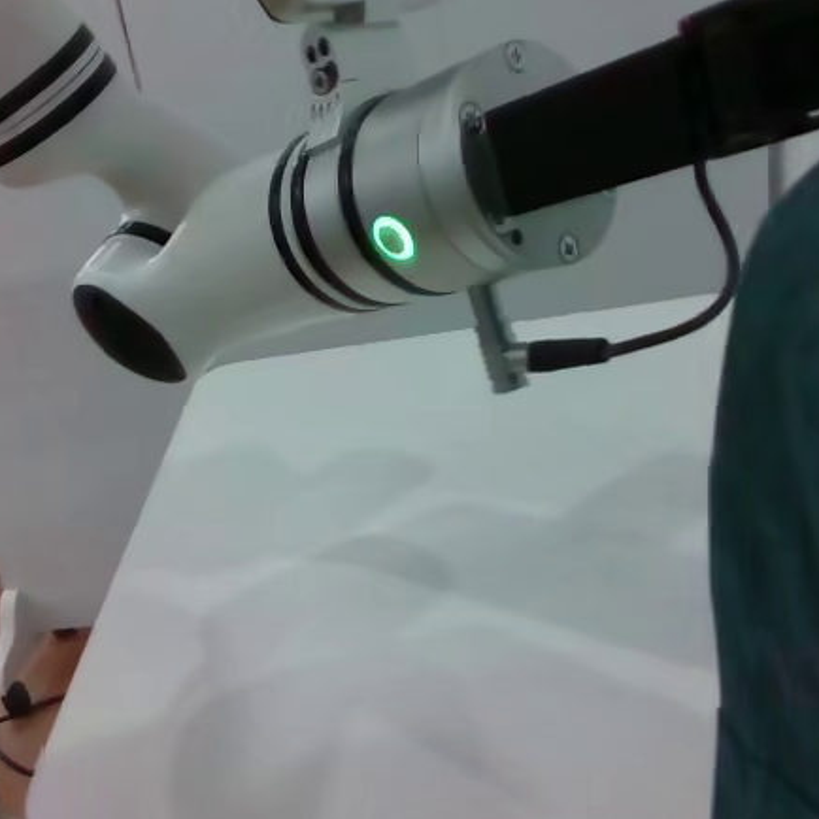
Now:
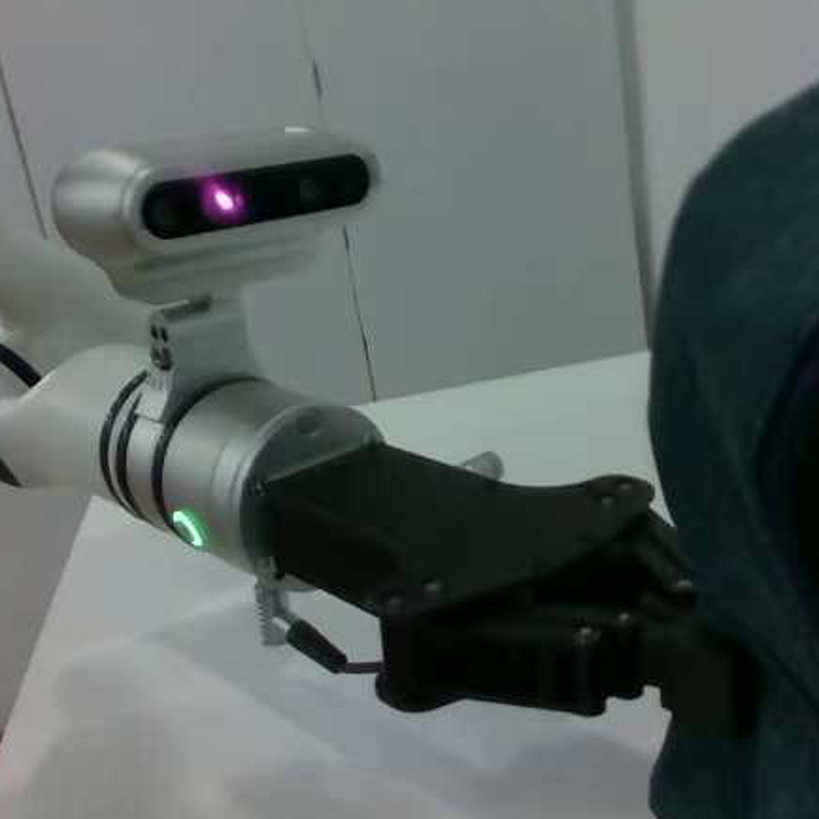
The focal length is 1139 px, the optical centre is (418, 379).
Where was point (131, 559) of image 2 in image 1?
[216, 484]
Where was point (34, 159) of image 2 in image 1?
[139, 54]
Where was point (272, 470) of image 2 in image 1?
moved
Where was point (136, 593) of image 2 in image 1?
[219, 522]
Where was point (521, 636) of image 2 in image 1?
moved
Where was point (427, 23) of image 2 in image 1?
out of view
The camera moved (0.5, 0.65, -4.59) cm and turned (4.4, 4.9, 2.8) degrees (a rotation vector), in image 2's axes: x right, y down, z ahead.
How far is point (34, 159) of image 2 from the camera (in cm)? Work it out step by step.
Match in image 1: (139, 54)
Lens distortion: small
With the camera's turn undone = (139, 54) rotated by (-4.4, -4.9, -2.8) degrees = (26, 156)
Disparity in x = 26 - 34 = -8 px, too small to triangulate
Depth by eye ≈ 122.9 cm
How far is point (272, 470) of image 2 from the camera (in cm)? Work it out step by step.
Match in image 1: it moved, so can't triangulate
Depth by eye ≈ 33.9 cm
